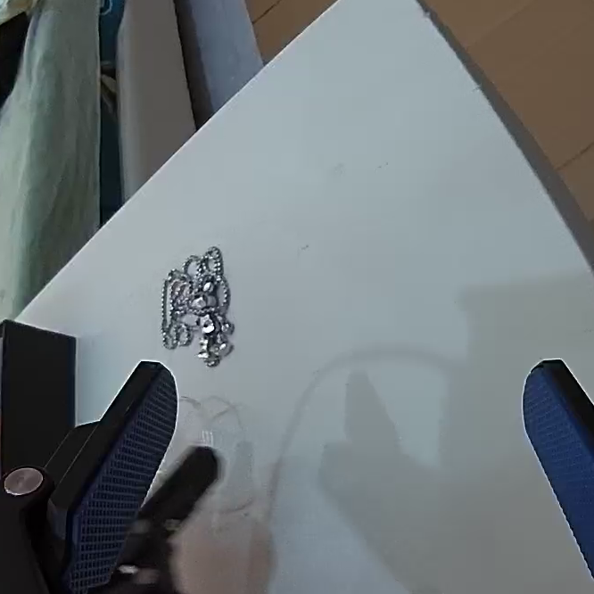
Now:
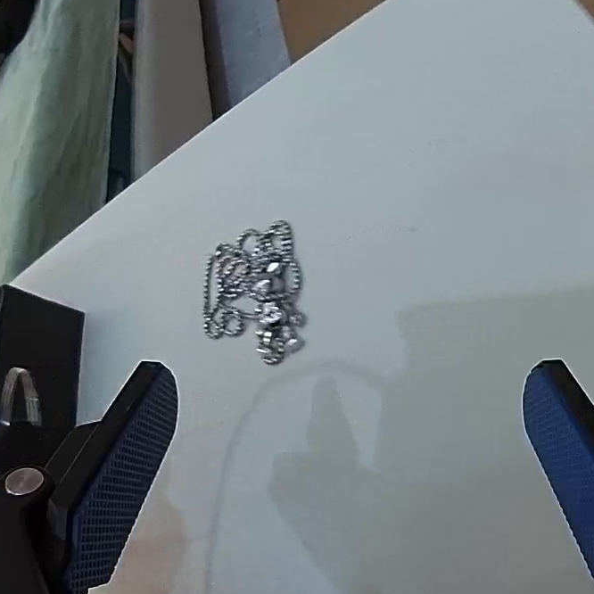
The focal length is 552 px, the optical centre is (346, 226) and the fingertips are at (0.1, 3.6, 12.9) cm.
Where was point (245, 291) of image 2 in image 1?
[188, 308]
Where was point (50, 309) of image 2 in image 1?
[47, 338]
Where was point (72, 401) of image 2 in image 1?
[70, 415]
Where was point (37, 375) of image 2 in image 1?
[38, 397]
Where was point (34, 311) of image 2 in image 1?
[34, 341]
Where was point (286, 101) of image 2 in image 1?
[223, 138]
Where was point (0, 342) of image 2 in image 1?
[5, 372]
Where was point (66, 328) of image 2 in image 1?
[62, 352]
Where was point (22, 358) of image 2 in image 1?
[26, 383]
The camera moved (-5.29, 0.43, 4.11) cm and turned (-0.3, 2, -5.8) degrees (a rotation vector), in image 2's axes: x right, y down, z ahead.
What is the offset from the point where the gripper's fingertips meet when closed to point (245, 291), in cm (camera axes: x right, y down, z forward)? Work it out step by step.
Same point in image 1: (188, 308)
Lens distortion: small
With the camera's turn undone = (188, 308) rotated by (0.3, -2, 5.8) degrees = (160, 288)
Disparity in x = 160 - 245 = -85 px
Pixels from centre = 160 - 346 = -186 px
Depth = (focal length × move right - pixels from centre × move ahead) / disparity = (552 × (-5.29) - (-186) × 4.11) / (-85) = (-2920.08 - (-764.46)) / (-85) = -2155.62 / (-85) = 25.4 cm
Right of the camera = (x - centre x) × depth / focal length = (245 - 346) × 25.4 / 552 = -4.6 cm
Down from the camera = (y - centre y) × depth / focal length = (291 - 226) × 25.4 / 552 = 3.0 cm
From the fingertips = (right, down, depth) - fingertips = (-4.6, 3.0, 25.4) - (0.1, 3.6, 12.9) = (-4.7, -0.6, 12.5) cm
Would closing now pinch that exact spot? no
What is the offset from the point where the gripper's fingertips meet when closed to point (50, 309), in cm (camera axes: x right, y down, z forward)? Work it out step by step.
Same point in image 1: (47, 338)
Lens distortion: too large to triangulate
Estimated depth ≈ 29.0 cm
Right of the camera ≈ -17.5 cm
Down from the camera ≈ 4.9 cm
From the fingertips = (right, down, depth) - fingertips = (-17.5, 4.9, 29.0) - (0.1, 3.6, 12.9) = (-17.6, 1.3, 16.1) cm
Would closing now pinch that exact spot? no
